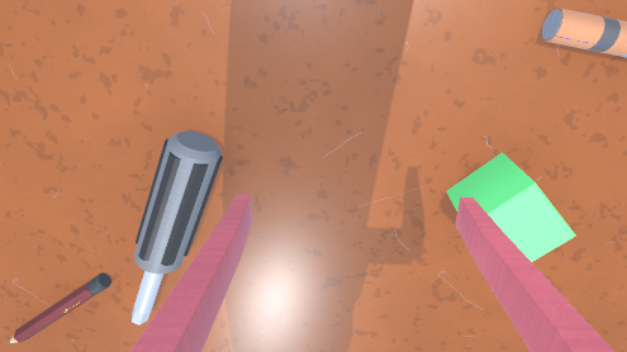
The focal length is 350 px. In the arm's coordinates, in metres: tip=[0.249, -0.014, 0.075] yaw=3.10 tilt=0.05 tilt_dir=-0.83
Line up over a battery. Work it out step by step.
Battery: at (607, 36)
Spot straight below the gripper: (351, 143)
Gap right in the image ≈ 0.105 m
Gap up in the image ≈ 0.057 m
Image right, in the arm's axes = (cos(yaw), sin(yaw)) = (cos(3.10), sin(3.10)) = (-0.999, 0.042)
Image up, in the arm's axes = (-sin(yaw), cos(yaw)) = (-0.042, -0.999)
Move = gap right × image right + gap up × image up = 0.105 × (-0.999, 0.042) + 0.057 × (-0.042, -0.999) = (-0.107, -0.053) m
Target = tip + move = (0.249, -0.014) + (-0.107, -0.053) = (0.142, -0.067) m
Length of the move = √((-0.107)² + (-0.053)²) = 0.119 m
Lined up to begin with (within 0.02 m)? 0.119 ≥ 0.02, so no
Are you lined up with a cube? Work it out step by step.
Cube: at (514, 207)
Spot straight below the gripper: (351, 143)
Gap right in the image ≈ 0.071 m
Gap up in the image ≈ -0.014 m
Image right, in the arm's axes = (cos(yaw), sin(yaw)) = (cos(3.10), sin(3.10)) = (-0.999, 0.042)
Image up, in the arm's axes = (-sin(yaw), cos(yaw)) = (-0.042, -0.999)
Move = gap right × image right + gap up × image up = 0.071 × (-0.999, 0.042) + (-0.014) × (-0.042, -0.999) = (-0.070, 0.017) m
Target = tip + move = (0.249, -0.014) + (-0.070, 0.017) = (0.179, 0.003) m
Length of the move = √((-0.070)² + 0.017²) = 0.072 m
Lined up (within 0.02 m)? 0.072 ≥ 0.02, so no
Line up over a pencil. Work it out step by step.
Pencil: at (62, 308)
Spot straight below the gripper: (351, 143)
Gap right in the image ≈ -0.173 m
Gap up in the image ≈ -0.111 m
Image right, in the arm's axes = (cos(yaw), sin(yaw)) = (cos(3.10), sin(3.10)) = (-0.999, 0.042)
Image up, in the arm's axes = (-sin(yaw), cos(yaw)) = (-0.042, -0.999)
Move = gap right × image right + gap up × image up = -0.173 × (-0.999, 0.042) + (-0.111) × (-0.042, -0.999) = (0.177, 0.104) m
Target = tip + move = (0.249, -0.014) + (0.177, 0.104) = (0.426, 0.090) m
Length of the move = √(0.177² + 0.104²) = 0.205 m
Lined up to begin with (within 0.02 m)? 0.205 ≥ 0.02, so no
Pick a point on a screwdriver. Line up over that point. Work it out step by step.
Screwdriver: at (172, 210)
Spot straight below the gripper: (351, 143)
Gap right in the image ≈ -0.086 m
Gap up in the image ≈ -0.029 m
Image right, in the arm's axes = (cos(yaw), sin(yaw)) = (cos(3.10), sin(3.10)) = (-0.999, 0.042)
Image up, in the arm's axes = (-sin(yaw), cos(yaw)) = (-0.042, -0.999)
Move = gap right × image right + gap up × image up = -0.086 × (-0.999, 0.042) + (-0.029) × (-0.042, -0.999) = (0.087, 0.025) m
Target = tip + move = (0.249, -0.014) + (0.087, 0.025) = (0.336, 0.011) m
Length of the move = √(0.087² + 0.025²) = 0.091 m
Lined up to begin with (within 0.02 m)? 0.091 ≥ 0.02, so no
